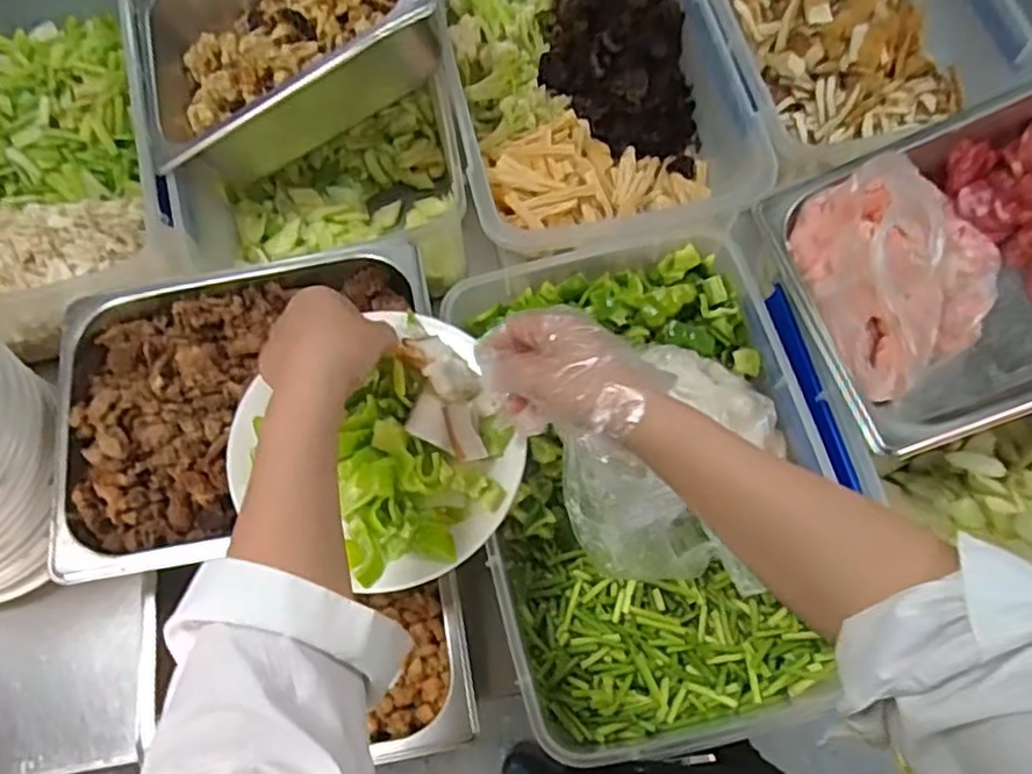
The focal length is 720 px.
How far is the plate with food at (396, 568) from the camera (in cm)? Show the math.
Edges: (226, 453), (526, 451)
True size ~ 21.7 cm
Apparent size = sqrt((526 - 226)**2 + (453 - 451)**2) = 300 px
Depth = focal length * true size / apparent size = 720 * 21.7 / 300 = 52.1 cm
